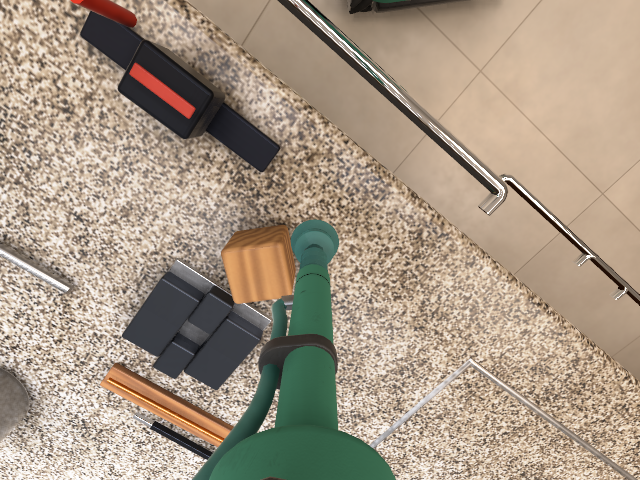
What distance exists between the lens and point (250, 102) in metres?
0.298

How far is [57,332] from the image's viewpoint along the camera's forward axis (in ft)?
1.258

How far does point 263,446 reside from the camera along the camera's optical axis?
0.222 feet

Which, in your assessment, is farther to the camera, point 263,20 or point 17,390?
point 263,20

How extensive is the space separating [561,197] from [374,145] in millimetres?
720

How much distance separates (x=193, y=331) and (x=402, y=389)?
0.839 ft

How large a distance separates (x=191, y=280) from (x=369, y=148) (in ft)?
3.140

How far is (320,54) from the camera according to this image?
1083mm

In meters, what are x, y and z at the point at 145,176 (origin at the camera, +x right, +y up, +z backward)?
(-0.165, 0.060, -0.321)

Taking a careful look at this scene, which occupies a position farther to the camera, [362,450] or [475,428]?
[475,428]

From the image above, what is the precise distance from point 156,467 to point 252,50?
110.2 centimetres

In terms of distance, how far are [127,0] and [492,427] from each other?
23.36 inches

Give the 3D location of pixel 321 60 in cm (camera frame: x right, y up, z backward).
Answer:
(0.5, 57.6, -108.9)

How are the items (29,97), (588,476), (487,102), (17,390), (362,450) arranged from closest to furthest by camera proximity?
(362,450), (29,97), (17,390), (588,476), (487,102)

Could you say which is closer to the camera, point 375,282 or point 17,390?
point 375,282

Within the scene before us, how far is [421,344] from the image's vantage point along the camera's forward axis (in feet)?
1.273

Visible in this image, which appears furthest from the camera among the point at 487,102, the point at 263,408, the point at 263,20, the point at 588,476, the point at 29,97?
the point at 487,102

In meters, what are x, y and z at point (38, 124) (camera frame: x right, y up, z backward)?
(-0.253, 0.104, -0.305)

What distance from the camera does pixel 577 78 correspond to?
110.5 centimetres

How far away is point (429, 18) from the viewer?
1047 mm

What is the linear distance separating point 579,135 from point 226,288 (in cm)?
134.4

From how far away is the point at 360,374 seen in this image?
40.3 cm

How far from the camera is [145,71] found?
24.2 cm
